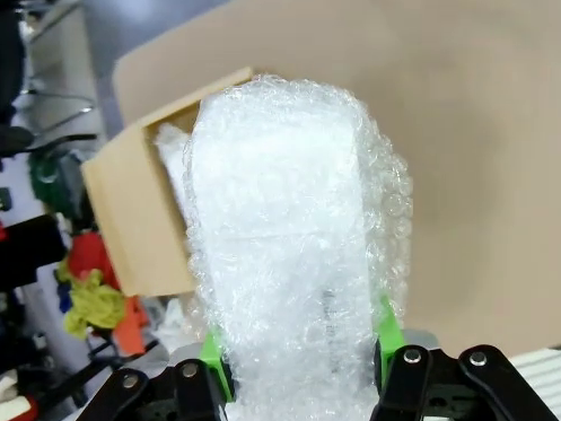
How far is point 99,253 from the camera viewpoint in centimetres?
166.1

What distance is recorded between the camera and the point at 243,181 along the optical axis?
0.113 meters

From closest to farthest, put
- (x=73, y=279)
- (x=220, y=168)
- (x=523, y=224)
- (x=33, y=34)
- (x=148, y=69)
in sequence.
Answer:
(x=220, y=168)
(x=523, y=224)
(x=148, y=69)
(x=73, y=279)
(x=33, y=34)

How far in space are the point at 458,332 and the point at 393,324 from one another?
46.5cm

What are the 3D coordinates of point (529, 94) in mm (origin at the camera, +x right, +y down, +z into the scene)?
(312, -145, 434)

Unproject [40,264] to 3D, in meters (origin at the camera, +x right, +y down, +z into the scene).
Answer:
(-0.968, 0.223, 1.450)

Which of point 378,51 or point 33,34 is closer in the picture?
point 378,51

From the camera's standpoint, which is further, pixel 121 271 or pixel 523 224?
pixel 121 271

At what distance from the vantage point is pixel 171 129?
509 millimetres

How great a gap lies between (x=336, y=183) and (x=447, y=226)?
1.442 ft

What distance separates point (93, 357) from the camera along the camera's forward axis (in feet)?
5.987

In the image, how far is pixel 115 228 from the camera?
63.6 centimetres

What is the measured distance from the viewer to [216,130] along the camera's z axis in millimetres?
114

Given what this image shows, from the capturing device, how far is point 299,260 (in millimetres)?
117

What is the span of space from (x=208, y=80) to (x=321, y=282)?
1.687ft

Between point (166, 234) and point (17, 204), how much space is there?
1969 millimetres

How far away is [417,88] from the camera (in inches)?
18.98

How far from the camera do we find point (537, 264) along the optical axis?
46.8 centimetres

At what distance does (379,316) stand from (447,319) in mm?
461

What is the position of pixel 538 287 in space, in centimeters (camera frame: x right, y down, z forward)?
(34.7, 10.7, 47.2)

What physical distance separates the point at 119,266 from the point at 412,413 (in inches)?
24.99

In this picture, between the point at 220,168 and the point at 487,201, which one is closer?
the point at 220,168

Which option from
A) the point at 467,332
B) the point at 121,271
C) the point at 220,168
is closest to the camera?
the point at 220,168
